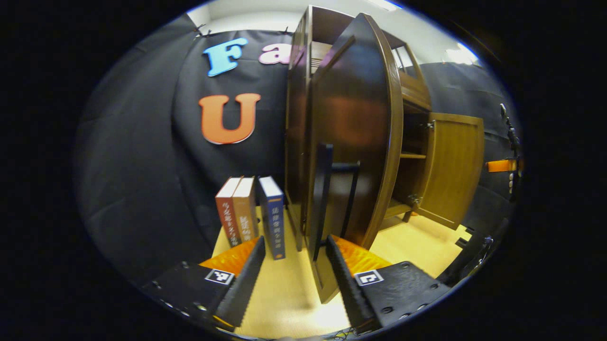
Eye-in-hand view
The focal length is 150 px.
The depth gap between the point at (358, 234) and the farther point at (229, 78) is 16.9 inches.
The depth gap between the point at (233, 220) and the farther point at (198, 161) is 12.3 inches.
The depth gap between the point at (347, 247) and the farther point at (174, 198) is 17.2 inches.
